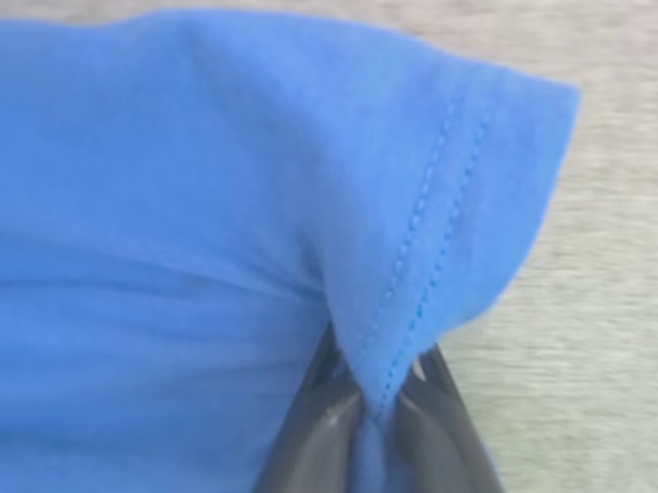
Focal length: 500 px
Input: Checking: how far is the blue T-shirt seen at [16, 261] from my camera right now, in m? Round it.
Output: 0.09 m
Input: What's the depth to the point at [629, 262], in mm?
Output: 95 mm
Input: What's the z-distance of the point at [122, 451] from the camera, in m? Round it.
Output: 0.10 m
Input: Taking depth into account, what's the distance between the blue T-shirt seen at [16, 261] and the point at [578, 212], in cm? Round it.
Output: 11 cm
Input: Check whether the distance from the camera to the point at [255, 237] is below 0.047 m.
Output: no
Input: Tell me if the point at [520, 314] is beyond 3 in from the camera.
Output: yes
